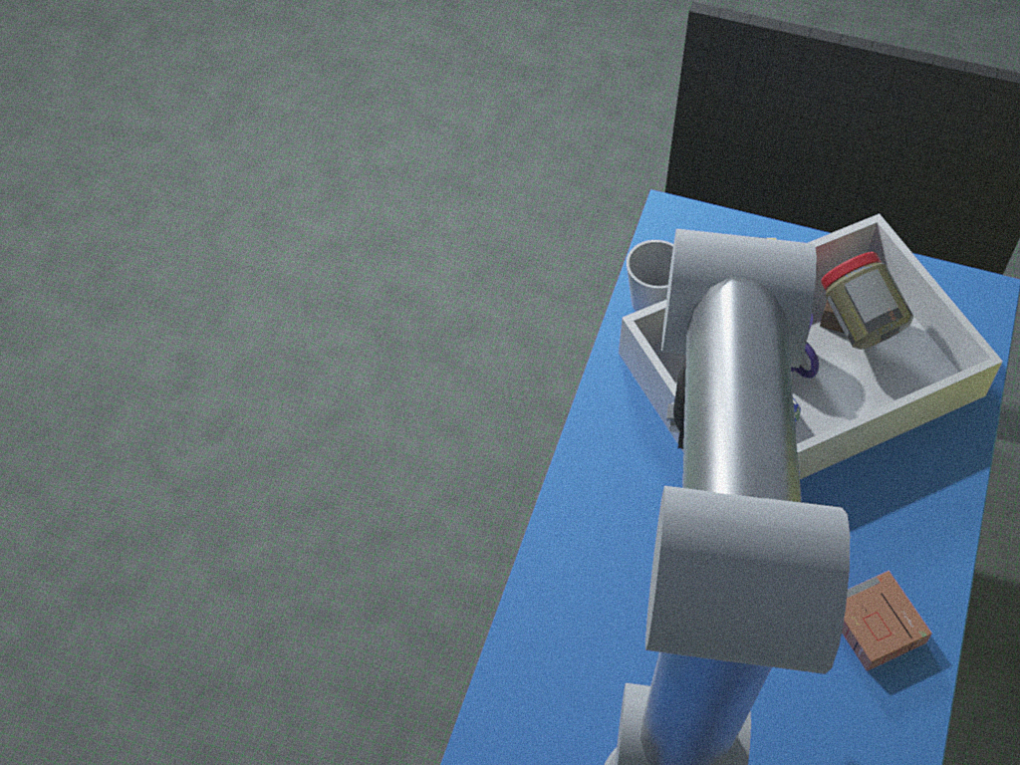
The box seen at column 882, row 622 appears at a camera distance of one hundred fifty-seven centimetres.
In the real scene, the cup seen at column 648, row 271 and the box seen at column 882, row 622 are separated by fifty-five centimetres, point to point.
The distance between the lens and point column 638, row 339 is one hundred seventy-three centimetres.
